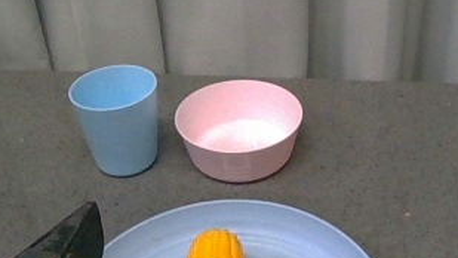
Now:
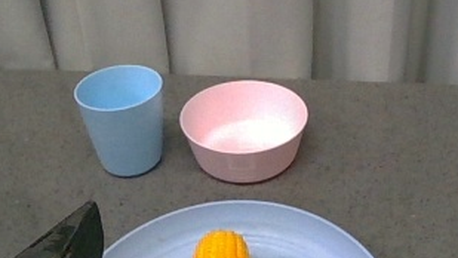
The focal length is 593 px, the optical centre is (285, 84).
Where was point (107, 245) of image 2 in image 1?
[105, 245]
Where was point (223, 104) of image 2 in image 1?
[217, 103]
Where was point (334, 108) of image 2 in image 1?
[329, 107]
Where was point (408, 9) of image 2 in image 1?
[403, 8]
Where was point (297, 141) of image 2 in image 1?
[292, 140]
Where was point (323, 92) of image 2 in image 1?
[319, 91]
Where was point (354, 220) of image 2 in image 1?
[349, 218]
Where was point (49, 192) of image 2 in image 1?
[44, 192]
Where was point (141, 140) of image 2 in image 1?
[136, 139]
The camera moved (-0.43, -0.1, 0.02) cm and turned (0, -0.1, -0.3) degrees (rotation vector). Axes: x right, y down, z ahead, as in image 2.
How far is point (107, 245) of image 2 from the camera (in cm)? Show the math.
Same point in image 1: (105, 245)
Lens distortion: small
Corrected for the turn = (105, 245) rotated by (0, 0.1, 0.3) degrees = (105, 244)
Disparity in x = 105 - 107 = -2 px, too small to triangulate
Estimated depth ≈ 47.9 cm
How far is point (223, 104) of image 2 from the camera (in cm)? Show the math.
Same point in image 1: (217, 103)
Lens distortion: small
Corrected for the turn = (217, 103) rotated by (0, 0.1, 0.3) degrees = (218, 103)
Disparity in x = 218 - 223 = -5 px, too small to triangulate
Estimated depth ≈ 60.5 cm
